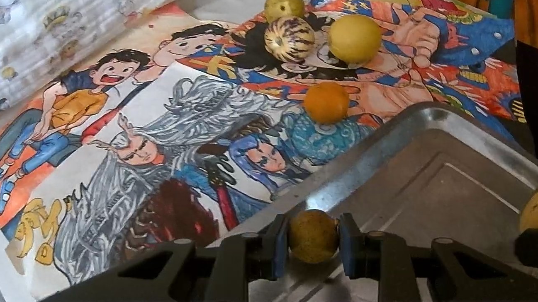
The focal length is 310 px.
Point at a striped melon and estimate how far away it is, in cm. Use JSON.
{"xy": [288, 36], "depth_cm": 29.5}
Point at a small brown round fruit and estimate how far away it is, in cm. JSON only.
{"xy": [313, 232], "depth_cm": 14.1}
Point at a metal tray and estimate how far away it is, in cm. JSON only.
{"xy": [431, 174], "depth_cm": 21.6}
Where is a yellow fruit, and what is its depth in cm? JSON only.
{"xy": [355, 36], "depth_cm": 30.1}
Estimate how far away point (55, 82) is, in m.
0.268
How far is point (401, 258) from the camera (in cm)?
8.6
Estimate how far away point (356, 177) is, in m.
0.207
